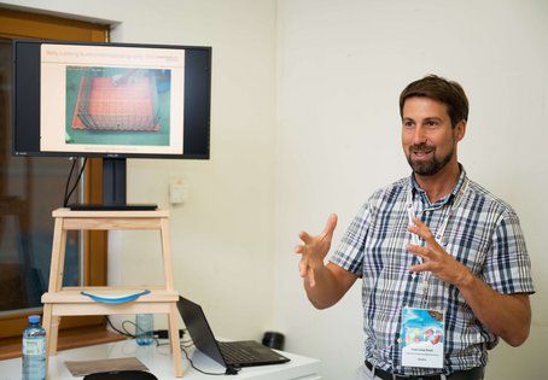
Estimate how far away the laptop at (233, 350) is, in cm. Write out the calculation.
Endpoints: (178, 297), (287, 362)
Real size ≈ 45.0 cm
Apparent size = √((287 - 178)² + (362 - 297)²) = 127 px
Focal length ≈ 650 px
Distance from the camera = focal length · real size / apparent size = 650 · 45.0 / 127 = 230.3 cm
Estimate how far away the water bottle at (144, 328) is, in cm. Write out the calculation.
Endpoints: (144, 314), (144, 345)
Real size ≈ 12.7 cm
Apparent size = 345 - 314 = 31 px
Distance from the camera = focal length · real size / apparent size = 650 · 12.7 / 31 = 266.3 cm
